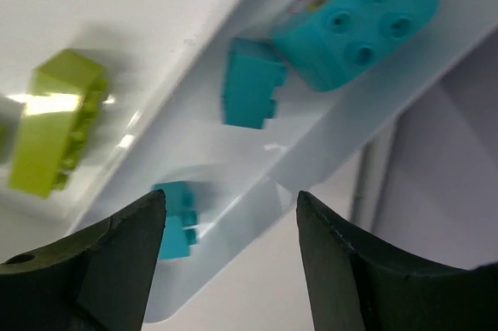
(1) If the robot shifts sideways to the camera's left, does it go toward or away from the yellow-green lego at <68, 84>?
Solution: toward
(2) Which edge of the photo, right or left, is the yellow-green lego at <68, 84> nearer to?
Solution: left
(3) In a right-to-left scan of the image, is the white tray at <141, 11> met after or before the midpoint?
Solution: after
